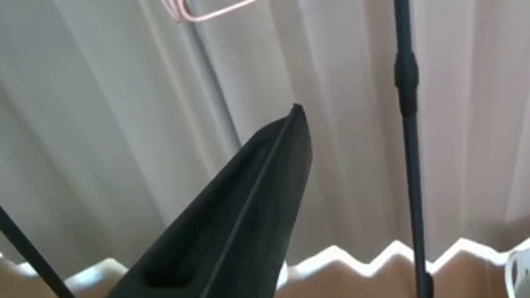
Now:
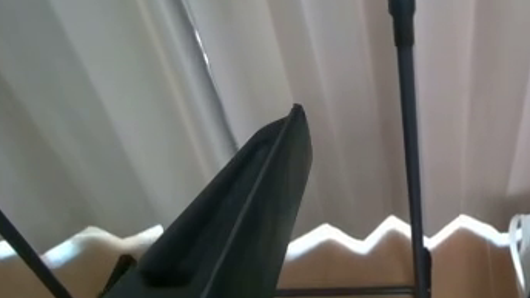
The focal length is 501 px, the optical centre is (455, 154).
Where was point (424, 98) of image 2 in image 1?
[426, 138]
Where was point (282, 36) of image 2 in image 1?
[294, 84]
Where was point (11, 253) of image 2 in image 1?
[32, 273]
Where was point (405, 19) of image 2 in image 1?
[409, 91]
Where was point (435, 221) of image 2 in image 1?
[436, 245]
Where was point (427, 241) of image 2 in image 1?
[429, 265]
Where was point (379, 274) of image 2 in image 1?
[384, 297]
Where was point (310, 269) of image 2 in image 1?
[318, 291]
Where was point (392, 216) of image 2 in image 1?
[396, 241]
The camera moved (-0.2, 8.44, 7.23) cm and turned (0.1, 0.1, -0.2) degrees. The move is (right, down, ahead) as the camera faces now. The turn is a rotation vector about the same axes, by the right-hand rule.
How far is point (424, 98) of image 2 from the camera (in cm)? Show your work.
Match in image 1: (426, 138)
Lens distortion: small
Without the rotation = (426, 138) rotated by (-0.1, -0.1, 0.2) degrees = (425, 139)
Disparity in y = 139 − 98 = 41 px
Pixels from centre = 139 − 154 = -15 px
Depth = (focal length × move down − pixels from centre × move ahead) / disparity = (501 × 8.44 − (-15) × 7.23) / 41 = (4228.44 − (-108.45)) / 41 = 4336.89 / 41 = 105.8 cm
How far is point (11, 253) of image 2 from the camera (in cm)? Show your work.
Match in image 1: (32, 273)
Lens distortion: too large to triangulate
Depth ≈ 132.4 cm
